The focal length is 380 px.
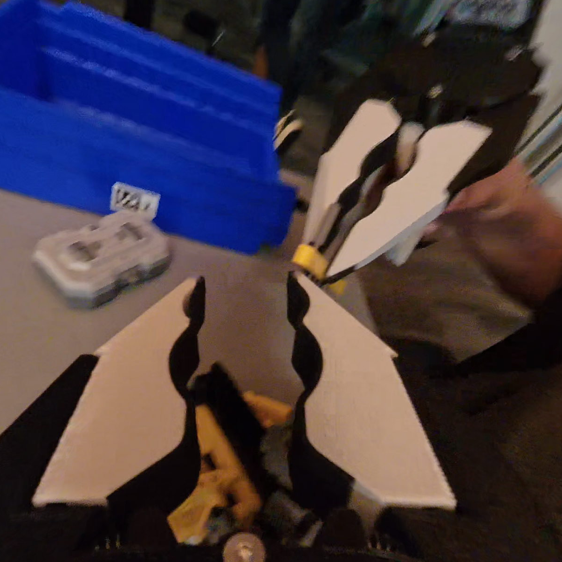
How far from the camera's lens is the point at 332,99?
3267 millimetres

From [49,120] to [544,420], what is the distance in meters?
0.411

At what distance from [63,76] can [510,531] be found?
1.821 feet

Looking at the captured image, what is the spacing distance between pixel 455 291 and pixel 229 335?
194.1cm

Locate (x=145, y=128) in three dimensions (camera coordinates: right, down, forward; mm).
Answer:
(-179, -193, 495)

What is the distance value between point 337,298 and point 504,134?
10.38 inches

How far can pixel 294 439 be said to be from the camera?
0.076 meters

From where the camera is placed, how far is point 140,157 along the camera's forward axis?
0.314 m

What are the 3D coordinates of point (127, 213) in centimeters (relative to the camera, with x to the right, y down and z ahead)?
(-14.1, -5.9, 33.6)

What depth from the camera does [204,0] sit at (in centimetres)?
351.2

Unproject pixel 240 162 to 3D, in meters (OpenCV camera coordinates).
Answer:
(-0.061, -0.160, 0.538)

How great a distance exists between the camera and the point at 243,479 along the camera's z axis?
0.183m

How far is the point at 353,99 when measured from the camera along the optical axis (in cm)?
22.2

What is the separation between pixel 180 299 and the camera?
115mm

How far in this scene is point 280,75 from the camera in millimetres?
1906

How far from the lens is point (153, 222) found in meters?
0.375
